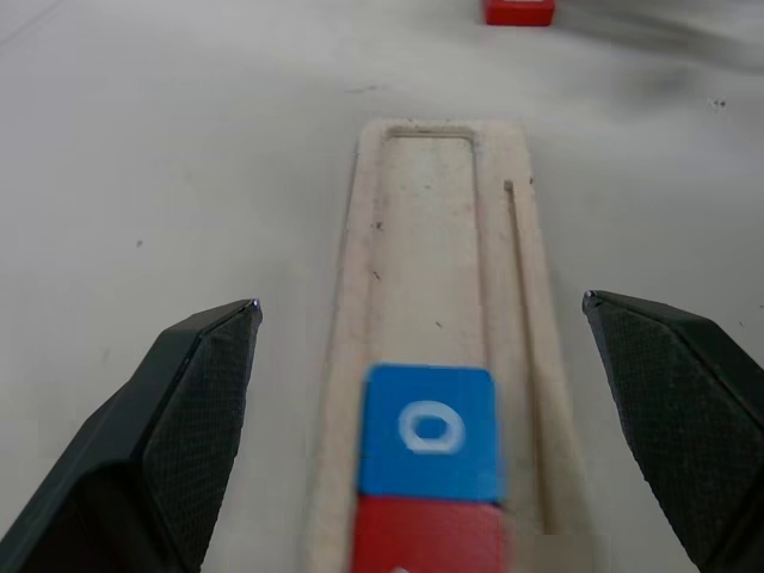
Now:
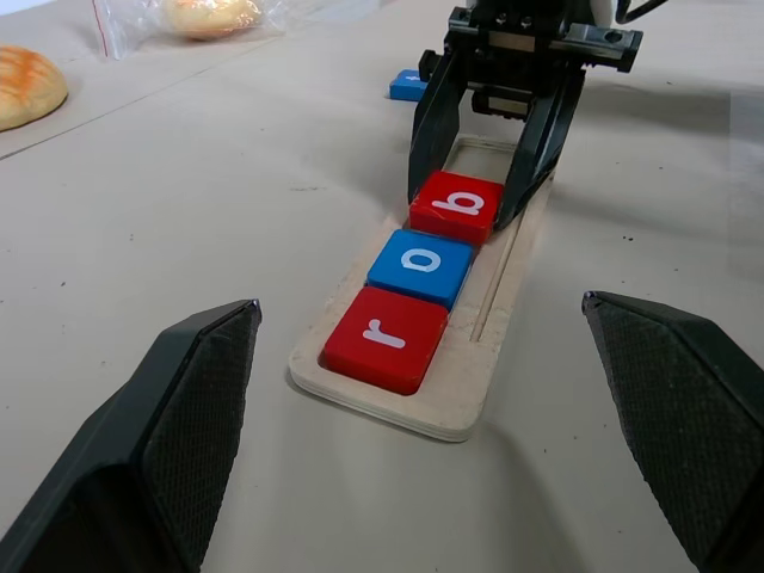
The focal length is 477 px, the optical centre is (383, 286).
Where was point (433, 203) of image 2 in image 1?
moved
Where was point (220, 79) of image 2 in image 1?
out of view
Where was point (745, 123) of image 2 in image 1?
out of view
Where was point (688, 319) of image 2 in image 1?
on the gripper
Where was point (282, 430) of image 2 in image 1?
[533, 362]
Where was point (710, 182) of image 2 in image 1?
out of view
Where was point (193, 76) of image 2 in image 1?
out of view
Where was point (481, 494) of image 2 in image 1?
hidden
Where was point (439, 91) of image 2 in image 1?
out of view
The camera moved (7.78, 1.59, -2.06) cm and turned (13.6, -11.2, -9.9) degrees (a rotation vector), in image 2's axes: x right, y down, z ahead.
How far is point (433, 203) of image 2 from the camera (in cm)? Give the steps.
In image 1: it moved, so can't triangulate
Depth by eye ≈ 16.8 cm
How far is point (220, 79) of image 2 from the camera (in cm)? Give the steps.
In image 1: out of view, so can't triangulate
Depth by eye ≈ 31.6 cm
